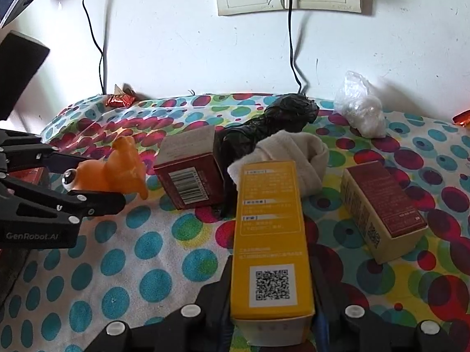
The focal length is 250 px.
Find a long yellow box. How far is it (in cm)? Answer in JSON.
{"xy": [272, 308], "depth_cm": 8.2}
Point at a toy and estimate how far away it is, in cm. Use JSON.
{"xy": [121, 174], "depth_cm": 16.8}
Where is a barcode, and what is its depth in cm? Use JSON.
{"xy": [185, 180], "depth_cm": 16.7}
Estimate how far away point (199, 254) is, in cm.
16.0
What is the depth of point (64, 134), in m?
0.317
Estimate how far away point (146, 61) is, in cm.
32.7
